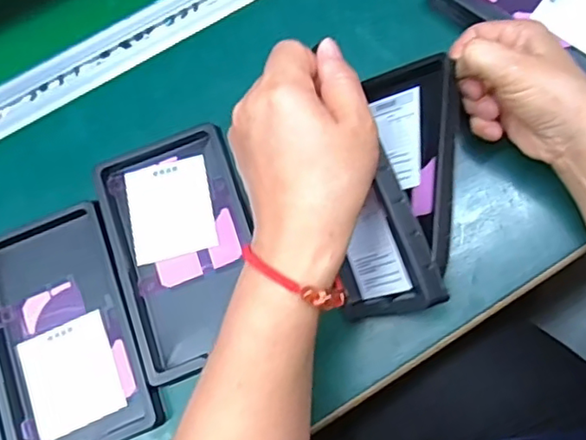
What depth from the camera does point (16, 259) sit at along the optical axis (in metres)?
0.461

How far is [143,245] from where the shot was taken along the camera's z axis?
17.48 inches

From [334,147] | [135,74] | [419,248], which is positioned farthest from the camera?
[135,74]

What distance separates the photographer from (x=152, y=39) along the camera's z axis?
485 millimetres

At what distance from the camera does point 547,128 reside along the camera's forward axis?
12.93 inches

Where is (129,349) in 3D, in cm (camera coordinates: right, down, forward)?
(-10.3, 8.4, 42.7)

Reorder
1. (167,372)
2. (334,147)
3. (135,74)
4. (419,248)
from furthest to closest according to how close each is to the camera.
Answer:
(135,74)
(167,372)
(419,248)
(334,147)

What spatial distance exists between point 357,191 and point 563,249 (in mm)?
179

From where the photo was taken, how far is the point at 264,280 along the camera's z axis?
29.8 cm

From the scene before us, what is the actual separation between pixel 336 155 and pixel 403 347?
172 millimetres

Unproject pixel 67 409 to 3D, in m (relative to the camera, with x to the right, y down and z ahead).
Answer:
(-0.142, 0.122, 0.439)

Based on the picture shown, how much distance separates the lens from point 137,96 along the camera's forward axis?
1.557 ft

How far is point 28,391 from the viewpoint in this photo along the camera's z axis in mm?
446

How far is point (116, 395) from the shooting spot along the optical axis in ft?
1.427

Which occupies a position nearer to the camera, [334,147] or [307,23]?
[334,147]

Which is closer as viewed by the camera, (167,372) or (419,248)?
(419,248)

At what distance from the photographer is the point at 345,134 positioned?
289 mm

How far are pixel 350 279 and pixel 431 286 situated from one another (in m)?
0.090

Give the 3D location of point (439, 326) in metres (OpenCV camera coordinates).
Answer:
(0.101, 0.073, 0.394)

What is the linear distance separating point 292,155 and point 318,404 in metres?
0.189

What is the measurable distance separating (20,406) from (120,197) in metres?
0.148

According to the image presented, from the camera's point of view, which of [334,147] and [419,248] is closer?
[334,147]

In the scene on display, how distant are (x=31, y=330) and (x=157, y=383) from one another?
100 millimetres
